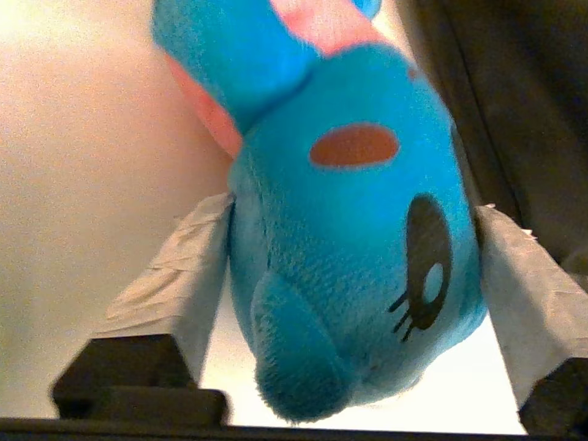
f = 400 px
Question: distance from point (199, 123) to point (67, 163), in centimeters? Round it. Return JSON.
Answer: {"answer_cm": 6}

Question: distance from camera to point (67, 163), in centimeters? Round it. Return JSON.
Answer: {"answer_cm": 16}

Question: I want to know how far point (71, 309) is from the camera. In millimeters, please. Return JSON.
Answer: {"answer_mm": 141}

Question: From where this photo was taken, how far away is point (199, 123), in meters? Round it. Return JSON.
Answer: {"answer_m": 0.19}

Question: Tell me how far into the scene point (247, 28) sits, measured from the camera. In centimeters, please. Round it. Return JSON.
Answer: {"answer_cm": 12}

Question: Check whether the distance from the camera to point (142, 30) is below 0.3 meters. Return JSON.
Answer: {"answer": true}

